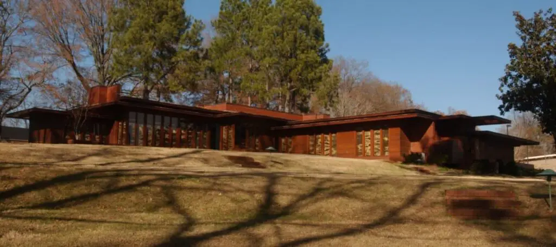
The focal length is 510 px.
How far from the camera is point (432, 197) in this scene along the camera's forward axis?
41.2 feet

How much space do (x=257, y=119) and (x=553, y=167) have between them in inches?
1202

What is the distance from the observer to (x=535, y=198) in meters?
12.5

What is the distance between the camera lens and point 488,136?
106 ft

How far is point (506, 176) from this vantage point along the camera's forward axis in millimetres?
24344

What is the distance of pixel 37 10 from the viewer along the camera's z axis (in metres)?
35.6

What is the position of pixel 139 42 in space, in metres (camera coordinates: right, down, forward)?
(-9.77, -5.74, 35.78)

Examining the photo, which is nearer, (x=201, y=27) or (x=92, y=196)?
(x=92, y=196)

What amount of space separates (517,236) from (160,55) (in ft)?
103

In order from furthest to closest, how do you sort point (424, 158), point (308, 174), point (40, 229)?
point (424, 158) > point (308, 174) > point (40, 229)

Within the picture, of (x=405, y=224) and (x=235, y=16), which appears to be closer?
(x=405, y=224)

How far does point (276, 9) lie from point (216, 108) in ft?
35.3

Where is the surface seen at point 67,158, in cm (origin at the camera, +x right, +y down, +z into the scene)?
(-773, 127, 1861)

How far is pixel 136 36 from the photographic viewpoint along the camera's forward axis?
3541cm

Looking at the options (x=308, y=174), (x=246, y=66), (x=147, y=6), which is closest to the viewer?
(x=308, y=174)

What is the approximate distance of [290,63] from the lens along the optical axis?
130ft

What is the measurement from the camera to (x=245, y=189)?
41.9ft

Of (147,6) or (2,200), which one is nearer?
(2,200)

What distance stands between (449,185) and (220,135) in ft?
68.0

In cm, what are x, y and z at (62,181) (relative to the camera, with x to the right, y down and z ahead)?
(-500, 135, 1178)

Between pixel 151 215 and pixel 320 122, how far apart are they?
2381 cm

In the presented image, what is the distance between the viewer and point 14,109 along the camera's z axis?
1368 inches

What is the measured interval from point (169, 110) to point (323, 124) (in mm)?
9882
